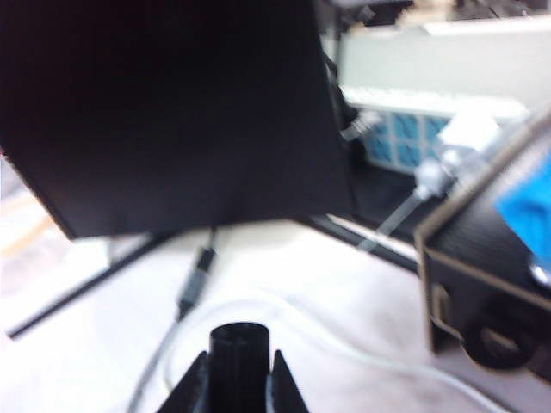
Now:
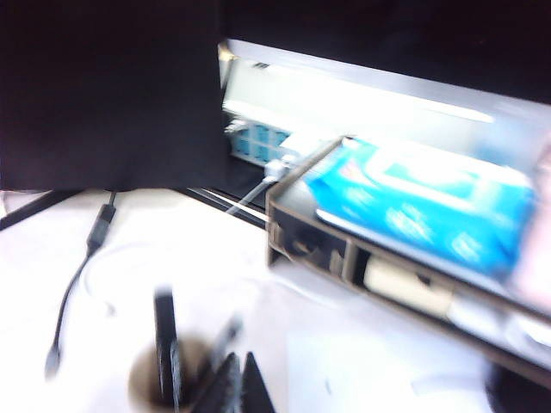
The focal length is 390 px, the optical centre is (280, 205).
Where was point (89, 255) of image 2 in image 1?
[178, 320]
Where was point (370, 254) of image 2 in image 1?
out of view
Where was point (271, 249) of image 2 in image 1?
[434, 325]
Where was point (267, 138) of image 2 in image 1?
[416, 131]
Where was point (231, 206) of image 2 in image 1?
[365, 239]
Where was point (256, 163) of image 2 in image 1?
[400, 170]
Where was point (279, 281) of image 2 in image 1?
[452, 382]
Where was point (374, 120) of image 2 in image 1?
out of view
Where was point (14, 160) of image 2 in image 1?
[100, 203]
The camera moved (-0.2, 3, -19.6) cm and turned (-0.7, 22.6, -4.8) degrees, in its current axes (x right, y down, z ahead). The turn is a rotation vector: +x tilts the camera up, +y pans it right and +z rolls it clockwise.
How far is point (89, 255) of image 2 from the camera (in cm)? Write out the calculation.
In image 1: (178, 320)
Lens distortion: small
Without the rotation = (178, 320) rotated by (0.7, -22.6, 4.8) degrees = (-28, 321)
Disparity in x = -28 - 89 = -117 px
Pixels from centre = -28 - 280 = -308 px
Depth = (focal length × move right - pixels from centre × move ahead) / disparity = (390 × (-0.2) - (-308) × (-19.6)) / (-117) = (-78 - 6036.8) / (-117) = -6114.8 / (-117) = 52.3 cm
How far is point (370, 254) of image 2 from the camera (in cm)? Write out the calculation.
In image 1: out of view, so can't triangulate
Depth by eye ≈ 42.1 cm
